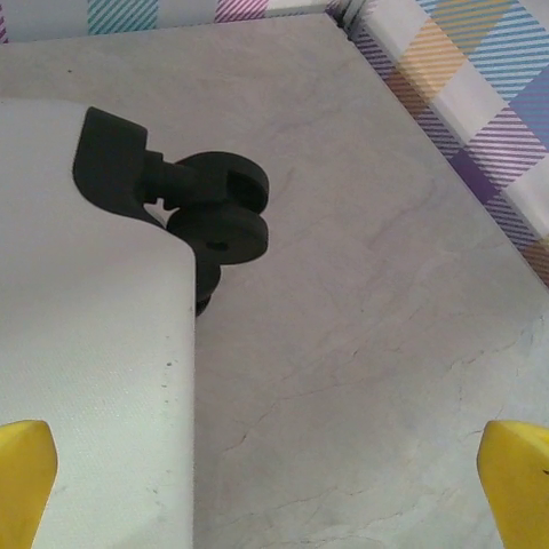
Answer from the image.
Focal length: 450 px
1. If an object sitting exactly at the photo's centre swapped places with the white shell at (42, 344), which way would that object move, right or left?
left
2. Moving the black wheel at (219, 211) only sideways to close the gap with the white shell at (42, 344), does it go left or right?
left
